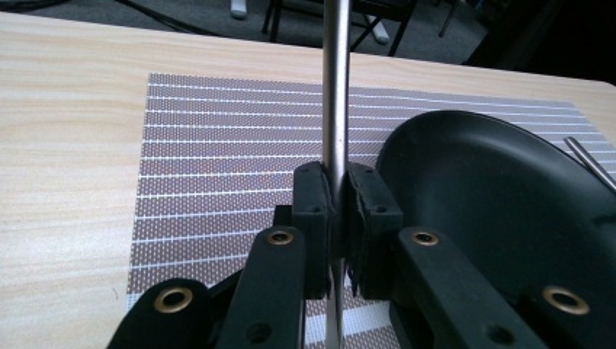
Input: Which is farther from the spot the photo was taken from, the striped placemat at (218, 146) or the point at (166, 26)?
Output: the point at (166, 26)
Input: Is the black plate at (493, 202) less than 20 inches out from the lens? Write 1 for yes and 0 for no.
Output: 1
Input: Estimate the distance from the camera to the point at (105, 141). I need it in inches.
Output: 7.0 inches
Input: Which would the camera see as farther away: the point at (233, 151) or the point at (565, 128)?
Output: the point at (565, 128)
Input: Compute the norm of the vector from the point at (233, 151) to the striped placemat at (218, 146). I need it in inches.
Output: 0.4 inches
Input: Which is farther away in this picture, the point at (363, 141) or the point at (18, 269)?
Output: the point at (363, 141)
